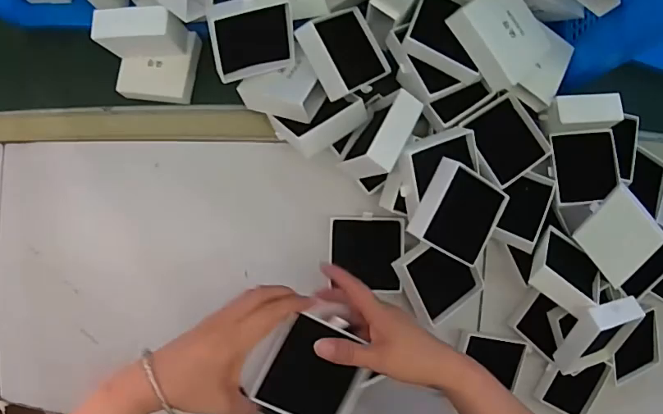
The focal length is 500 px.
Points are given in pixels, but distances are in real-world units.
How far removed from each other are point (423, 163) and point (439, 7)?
0.592 feet

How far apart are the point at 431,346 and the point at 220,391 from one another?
177 millimetres

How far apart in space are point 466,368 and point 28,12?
27.44 inches

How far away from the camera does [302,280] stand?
0.613 meters

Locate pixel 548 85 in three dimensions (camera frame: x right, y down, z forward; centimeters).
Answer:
(25.5, -13.6, 53.2)

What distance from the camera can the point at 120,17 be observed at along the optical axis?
49.8 centimetres

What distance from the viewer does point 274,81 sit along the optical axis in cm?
56.5

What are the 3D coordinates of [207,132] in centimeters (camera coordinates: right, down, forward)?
(-15.1, -9.3, 60.1)

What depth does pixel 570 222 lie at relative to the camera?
1.897 ft

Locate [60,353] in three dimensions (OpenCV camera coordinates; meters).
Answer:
(-0.365, 0.206, 0.598)

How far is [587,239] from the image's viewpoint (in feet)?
1.772

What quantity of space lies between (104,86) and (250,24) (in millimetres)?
226

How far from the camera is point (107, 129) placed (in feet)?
1.958

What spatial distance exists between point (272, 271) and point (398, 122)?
0.784 ft

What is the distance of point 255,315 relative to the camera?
0.390 meters

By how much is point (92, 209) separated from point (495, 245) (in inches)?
20.50

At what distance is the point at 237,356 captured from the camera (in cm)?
37.9

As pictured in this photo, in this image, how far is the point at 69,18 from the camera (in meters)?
0.583
